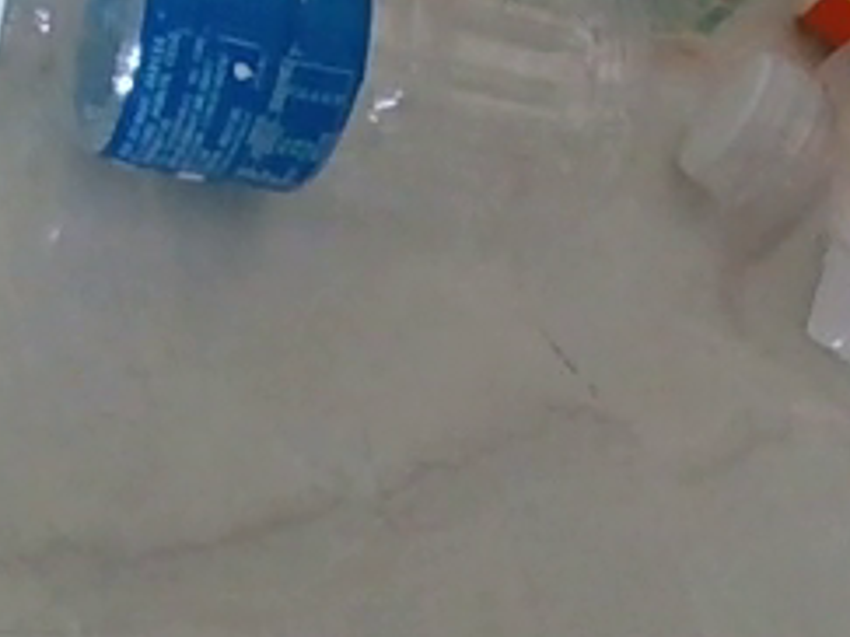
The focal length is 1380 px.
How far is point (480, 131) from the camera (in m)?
0.298
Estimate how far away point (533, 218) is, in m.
0.357
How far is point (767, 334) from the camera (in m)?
0.381
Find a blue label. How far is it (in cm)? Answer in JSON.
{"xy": [250, 54], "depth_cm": 26.5}
